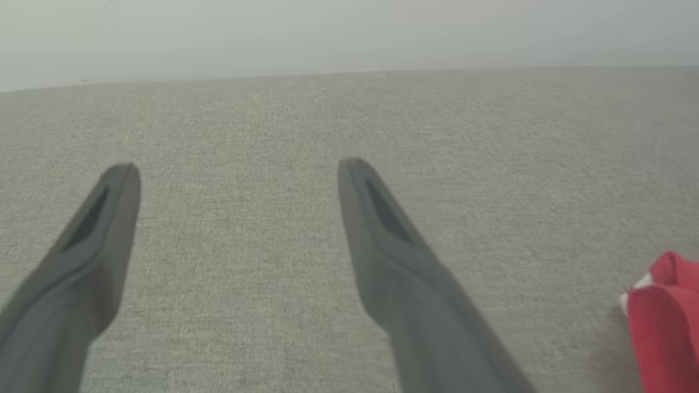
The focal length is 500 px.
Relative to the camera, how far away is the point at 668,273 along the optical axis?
0.230 meters

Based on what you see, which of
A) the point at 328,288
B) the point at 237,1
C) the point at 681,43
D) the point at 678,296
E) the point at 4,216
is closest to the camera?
the point at 678,296

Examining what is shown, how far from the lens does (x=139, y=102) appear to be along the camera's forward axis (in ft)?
1.341

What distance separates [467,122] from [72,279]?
342mm

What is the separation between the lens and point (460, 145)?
13.86 inches

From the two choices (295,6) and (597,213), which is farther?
(295,6)

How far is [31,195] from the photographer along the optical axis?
29.4cm

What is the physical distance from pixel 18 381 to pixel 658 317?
0.199 metres

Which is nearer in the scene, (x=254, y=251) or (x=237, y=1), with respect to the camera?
(x=254, y=251)

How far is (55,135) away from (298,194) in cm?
20.8

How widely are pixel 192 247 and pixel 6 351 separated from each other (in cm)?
20.7

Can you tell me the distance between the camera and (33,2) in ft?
1.791

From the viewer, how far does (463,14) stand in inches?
24.23

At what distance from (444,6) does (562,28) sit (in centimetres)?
14.9

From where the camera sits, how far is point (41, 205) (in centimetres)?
28.5

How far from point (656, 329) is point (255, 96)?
317 millimetres

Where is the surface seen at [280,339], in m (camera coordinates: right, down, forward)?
(-0.031, 0.062, 0.227)

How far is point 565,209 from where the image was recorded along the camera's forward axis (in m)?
0.302

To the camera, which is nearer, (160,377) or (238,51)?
(160,377)

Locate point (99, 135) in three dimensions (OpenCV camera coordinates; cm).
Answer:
(-18.9, -4.5, 35.6)

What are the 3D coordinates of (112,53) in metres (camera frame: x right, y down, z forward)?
(-0.306, -0.185, 0.598)

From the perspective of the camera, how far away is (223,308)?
9.28 inches

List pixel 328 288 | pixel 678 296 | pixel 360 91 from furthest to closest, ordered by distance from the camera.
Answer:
pixel 360 91 → pixel 328 288 → pixel 678 296
